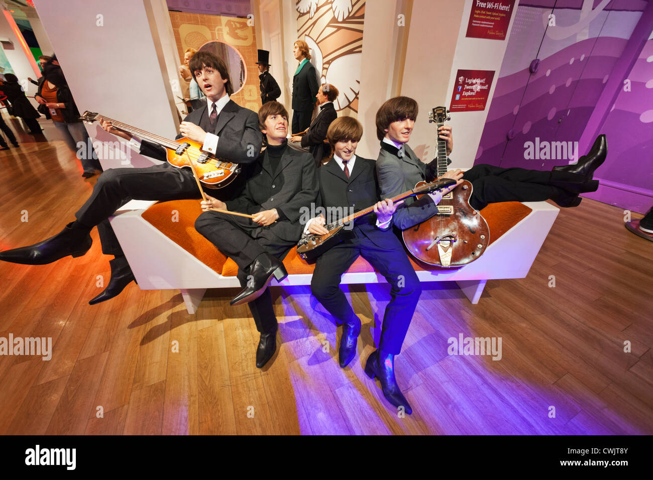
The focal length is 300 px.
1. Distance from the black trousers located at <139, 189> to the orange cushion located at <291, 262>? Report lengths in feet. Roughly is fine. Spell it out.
three feet
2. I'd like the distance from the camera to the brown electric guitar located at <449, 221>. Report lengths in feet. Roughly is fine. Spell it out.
five feet
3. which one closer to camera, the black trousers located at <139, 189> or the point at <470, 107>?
the black trousers located at <139, 189>
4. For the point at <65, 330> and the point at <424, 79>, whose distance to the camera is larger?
the point at <424, 79>
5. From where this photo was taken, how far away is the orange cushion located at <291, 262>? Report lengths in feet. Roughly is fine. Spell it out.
five feet
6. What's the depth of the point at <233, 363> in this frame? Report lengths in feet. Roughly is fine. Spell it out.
five feet
